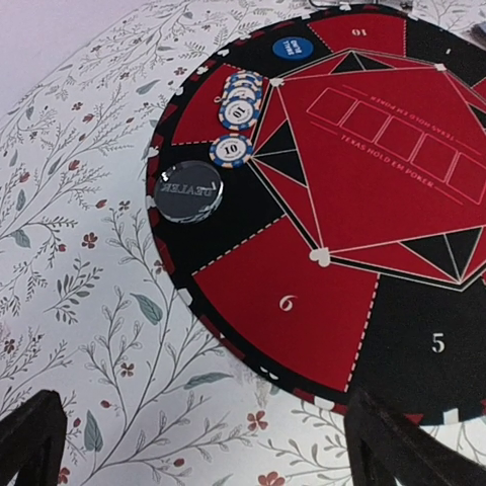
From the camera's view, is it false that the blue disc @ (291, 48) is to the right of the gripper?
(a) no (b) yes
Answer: a
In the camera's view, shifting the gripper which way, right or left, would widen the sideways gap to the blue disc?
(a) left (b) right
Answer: a
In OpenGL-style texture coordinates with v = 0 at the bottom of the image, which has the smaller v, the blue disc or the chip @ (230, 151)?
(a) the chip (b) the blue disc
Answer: a
